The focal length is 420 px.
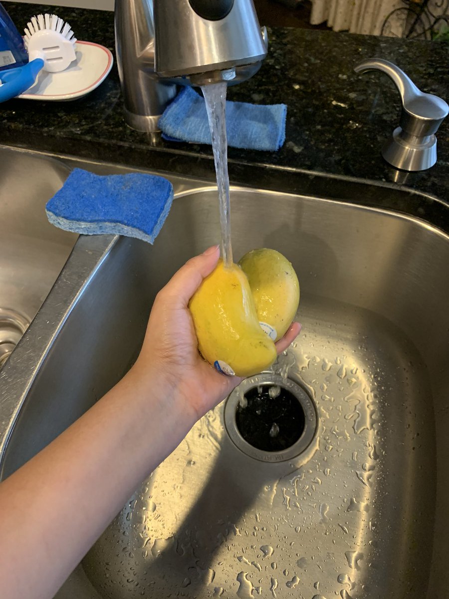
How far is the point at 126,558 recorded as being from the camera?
23.9 inches

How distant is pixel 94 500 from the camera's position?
0.42 m

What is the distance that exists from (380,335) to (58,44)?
2.62 feet

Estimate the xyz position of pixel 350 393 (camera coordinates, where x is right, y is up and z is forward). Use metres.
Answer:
(0.22, -0.17, 0.74)

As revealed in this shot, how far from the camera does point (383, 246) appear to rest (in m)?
0.69

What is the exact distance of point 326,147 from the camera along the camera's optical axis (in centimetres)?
68

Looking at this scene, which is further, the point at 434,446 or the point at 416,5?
the point at 416,5

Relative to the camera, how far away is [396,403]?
0.71 m

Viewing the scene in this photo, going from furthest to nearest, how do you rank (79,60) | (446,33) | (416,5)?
(416,5), (446,33), (79,60)

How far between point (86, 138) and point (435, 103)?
0.54m

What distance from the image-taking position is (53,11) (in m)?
0.96

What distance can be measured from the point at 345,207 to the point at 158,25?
392 millimetres

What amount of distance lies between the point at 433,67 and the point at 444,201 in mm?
363

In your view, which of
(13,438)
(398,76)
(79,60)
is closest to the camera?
(13,438)

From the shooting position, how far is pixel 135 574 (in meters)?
0.60

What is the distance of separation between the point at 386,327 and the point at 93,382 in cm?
52

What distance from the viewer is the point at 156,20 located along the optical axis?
405 millimetres

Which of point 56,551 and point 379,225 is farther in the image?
point 379,225

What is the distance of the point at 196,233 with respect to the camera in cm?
76

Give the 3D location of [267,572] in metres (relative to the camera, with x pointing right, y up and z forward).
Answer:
(0.06, -0.39, 0.60)

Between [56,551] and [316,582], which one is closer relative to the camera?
[56,551]

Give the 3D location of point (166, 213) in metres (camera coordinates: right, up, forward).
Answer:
(-0.09, 0.14, 0.66)

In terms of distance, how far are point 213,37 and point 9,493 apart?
457 millimetres
